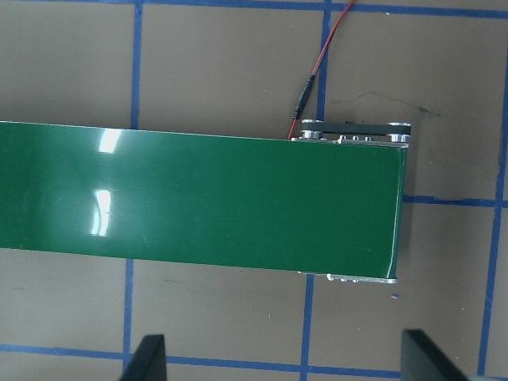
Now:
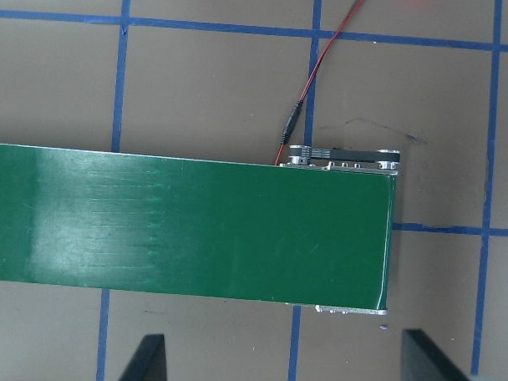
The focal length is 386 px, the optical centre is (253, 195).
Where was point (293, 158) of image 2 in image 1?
[305, 132]
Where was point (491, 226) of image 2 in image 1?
[505, 198]
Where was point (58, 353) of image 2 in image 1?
[86, 318]
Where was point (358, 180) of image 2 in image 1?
[369, 153]
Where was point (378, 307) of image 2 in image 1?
[388, 276]
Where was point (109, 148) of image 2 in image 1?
[129, 125]
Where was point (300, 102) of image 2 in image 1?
[312, 76]
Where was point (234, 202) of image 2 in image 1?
[247, 176]
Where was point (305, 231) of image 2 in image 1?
[316, 204]
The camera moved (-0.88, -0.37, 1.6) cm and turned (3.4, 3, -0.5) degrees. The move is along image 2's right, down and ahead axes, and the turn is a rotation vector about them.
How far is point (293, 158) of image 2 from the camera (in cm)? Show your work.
In image 1: (305, 132)
Lens distortion: small
Without the rotation = (305, 132) rotated by (-3.4, -3, 0.5) degrees = (285, 156)
Shift in x = 285 - 293 = -8 px, too small to triangulate
Depth by eye: about 45.3 cm
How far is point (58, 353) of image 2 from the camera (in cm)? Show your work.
In image 1: (86, 318)
Lens distortion: small
Without the rotation = (86, 318) rotated by (-3.4, -3, 0.5) degrees = (56, 346)
Shift in y = 346 - 353 = -7 px, too small to triangulate
Depth by eye: about 49.0 cm
